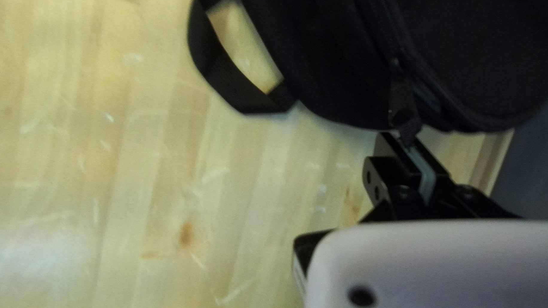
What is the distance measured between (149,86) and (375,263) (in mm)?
197

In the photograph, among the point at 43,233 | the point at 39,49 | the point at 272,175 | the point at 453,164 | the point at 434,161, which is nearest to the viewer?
the point at 434,161

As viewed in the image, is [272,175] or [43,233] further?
[272,175]

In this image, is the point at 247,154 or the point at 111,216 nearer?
the point at 111,216

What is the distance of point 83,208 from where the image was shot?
0.717 ft

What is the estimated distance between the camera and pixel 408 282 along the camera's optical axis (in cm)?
6.6

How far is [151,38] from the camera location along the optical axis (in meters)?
0.210

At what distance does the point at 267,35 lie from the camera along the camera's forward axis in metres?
0.239

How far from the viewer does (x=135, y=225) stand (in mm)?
239

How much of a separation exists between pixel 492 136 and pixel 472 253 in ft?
1.505

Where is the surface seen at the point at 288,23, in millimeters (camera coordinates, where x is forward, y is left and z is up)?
(240, -11, 101)

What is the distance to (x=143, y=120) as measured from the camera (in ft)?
0.727

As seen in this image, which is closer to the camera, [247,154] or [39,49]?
[39,49]

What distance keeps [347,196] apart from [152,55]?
0.235 m

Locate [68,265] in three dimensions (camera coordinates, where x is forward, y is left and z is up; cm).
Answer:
(22.4, 14.7, -8.0)

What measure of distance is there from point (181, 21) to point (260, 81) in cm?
7.4

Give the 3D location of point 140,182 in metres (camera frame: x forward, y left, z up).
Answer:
(0.232, 0.099, -0.021)

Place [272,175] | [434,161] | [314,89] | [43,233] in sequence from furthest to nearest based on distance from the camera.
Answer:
1. [272,175]
2. [314,89]
3. [43,233]
4. [434,161]

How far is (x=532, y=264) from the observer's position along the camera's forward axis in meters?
0.070

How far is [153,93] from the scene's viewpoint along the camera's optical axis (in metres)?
0.220

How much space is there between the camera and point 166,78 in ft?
0.726

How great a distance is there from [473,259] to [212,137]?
0.205 metres

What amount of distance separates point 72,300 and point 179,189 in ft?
0.362
